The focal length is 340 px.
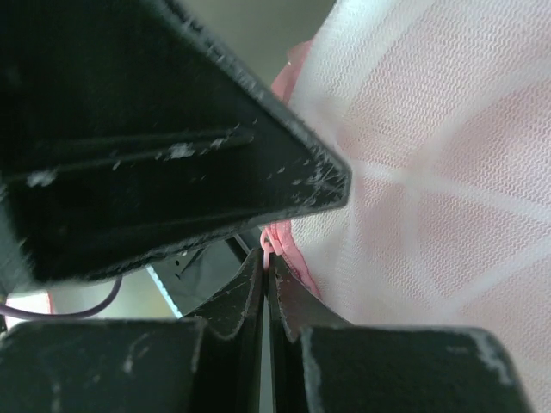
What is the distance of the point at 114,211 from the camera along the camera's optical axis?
0.073 m

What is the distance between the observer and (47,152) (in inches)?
2.49

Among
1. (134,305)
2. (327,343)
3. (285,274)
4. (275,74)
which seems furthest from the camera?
(134,305)

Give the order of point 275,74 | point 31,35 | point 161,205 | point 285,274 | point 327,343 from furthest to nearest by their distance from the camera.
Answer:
point 275,74, point 285,274, point 161,205, point 31,35, point 327,343

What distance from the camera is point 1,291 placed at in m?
0.063

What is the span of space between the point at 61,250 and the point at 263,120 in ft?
0.172

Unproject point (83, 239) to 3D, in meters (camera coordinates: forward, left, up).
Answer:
(0.070, 0.040, -0.006)

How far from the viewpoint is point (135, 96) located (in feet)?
0.222

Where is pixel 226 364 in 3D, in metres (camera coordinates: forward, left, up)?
(0.044, 0.006, -0.020)

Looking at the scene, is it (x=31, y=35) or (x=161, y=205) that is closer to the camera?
(x=31, y=35)

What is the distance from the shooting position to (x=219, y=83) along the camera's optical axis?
75 millimetres

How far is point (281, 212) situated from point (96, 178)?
0.156ft

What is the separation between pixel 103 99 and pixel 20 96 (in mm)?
13

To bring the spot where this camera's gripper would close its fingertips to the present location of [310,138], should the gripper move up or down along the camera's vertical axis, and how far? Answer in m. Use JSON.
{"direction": "up", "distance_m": 0.039}

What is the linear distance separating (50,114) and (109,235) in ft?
0.087

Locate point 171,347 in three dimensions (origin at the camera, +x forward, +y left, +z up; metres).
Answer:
(0.032, 0.010, -0.013)

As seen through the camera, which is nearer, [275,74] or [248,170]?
[248,170]

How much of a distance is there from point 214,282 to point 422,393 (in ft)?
1.064

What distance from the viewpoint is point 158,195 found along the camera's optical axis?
0.077 metres

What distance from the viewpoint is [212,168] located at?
0.080 m

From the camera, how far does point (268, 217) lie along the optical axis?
3.73 inches

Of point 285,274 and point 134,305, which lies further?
point 134,305

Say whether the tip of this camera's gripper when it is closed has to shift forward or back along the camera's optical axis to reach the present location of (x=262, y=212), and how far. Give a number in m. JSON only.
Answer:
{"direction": "back", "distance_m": 0.055}

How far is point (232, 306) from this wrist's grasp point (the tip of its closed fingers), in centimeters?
6.6

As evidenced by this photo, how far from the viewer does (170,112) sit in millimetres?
71

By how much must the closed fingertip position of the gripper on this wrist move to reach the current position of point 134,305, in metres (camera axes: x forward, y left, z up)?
(0.290, 0.181, -0.105)
